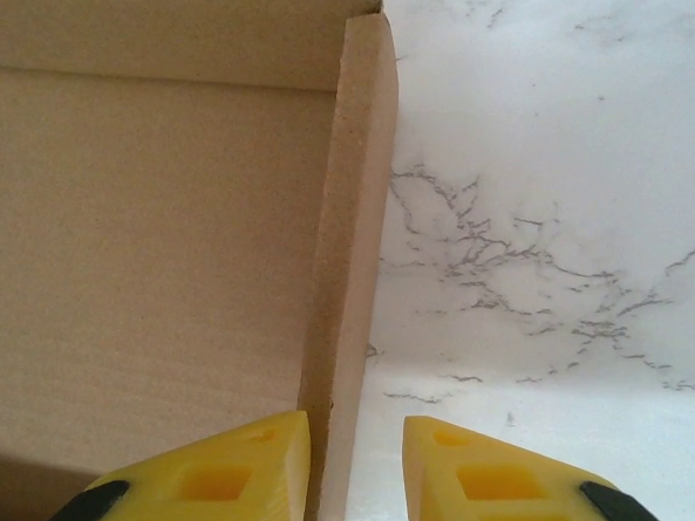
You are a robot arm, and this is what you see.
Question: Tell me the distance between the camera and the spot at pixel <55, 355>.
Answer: 15.5cm

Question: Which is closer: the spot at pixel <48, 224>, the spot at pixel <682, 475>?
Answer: the spot at pixel <682, 475>

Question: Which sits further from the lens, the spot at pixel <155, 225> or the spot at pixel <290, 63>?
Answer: the spot at pixel <155, 225>

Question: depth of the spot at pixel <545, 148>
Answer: 13.6cm

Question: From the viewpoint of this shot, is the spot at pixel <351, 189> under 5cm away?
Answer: no

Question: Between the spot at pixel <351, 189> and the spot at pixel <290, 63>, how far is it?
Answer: 5.7cm

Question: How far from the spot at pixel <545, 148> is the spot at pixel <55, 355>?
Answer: 17.1cm

